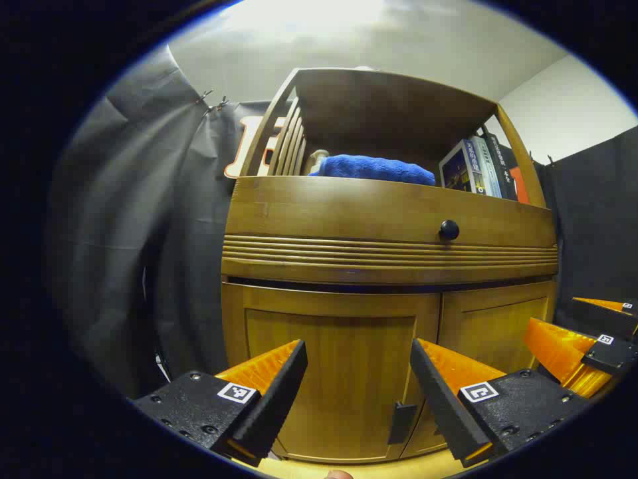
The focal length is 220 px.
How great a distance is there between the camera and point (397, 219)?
239 mm

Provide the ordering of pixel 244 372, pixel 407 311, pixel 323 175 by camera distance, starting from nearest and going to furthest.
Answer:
pixel 244 372, pixel 407 311, pixel 323 175

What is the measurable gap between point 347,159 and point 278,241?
174 mm

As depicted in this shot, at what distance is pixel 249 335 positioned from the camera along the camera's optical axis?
239 millimetres

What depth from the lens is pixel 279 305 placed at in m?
0.236

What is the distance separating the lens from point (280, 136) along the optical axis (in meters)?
0.444

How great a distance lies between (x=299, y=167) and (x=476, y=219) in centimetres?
50.0

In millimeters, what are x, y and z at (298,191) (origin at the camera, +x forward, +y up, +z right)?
(258, 67, -27)

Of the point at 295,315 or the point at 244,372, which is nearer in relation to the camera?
the point at 244,372

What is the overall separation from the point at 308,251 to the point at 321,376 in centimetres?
18.6

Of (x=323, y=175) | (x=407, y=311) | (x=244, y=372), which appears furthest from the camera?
(x=323, y=175)

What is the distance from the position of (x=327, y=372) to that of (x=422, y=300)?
6.34 inches

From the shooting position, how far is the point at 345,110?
1.688 ft

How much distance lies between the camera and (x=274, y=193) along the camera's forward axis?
0.855 ft

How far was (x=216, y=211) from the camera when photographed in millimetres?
691

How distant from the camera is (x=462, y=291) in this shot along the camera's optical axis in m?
0.218

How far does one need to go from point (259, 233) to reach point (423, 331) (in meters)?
0.244

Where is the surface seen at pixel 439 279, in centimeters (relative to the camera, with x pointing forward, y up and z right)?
(21.8, -5.5, 14.1)

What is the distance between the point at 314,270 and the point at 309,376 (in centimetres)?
16.6

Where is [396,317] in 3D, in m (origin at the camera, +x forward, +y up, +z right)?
(0.223, -0.106, 0.088)

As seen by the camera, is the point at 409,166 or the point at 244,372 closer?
the point at 244,372

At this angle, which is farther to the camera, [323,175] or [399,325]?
[323,175]

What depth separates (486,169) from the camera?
0.335 m
